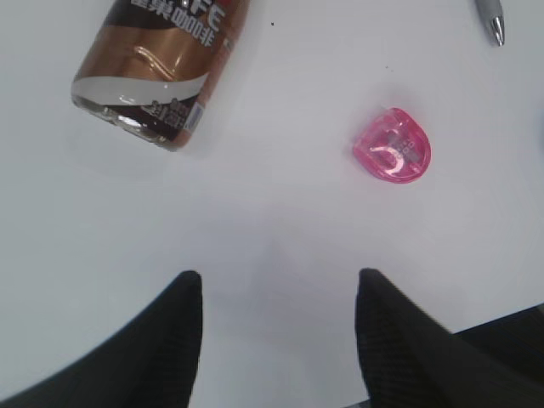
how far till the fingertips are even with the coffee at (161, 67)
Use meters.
0.084 meters
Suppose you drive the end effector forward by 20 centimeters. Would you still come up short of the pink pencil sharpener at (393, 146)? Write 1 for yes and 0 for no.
0
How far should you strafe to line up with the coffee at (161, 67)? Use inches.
2.0 inches to the left
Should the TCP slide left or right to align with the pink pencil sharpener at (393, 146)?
Right
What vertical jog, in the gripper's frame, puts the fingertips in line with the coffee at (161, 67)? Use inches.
2.3 inches up
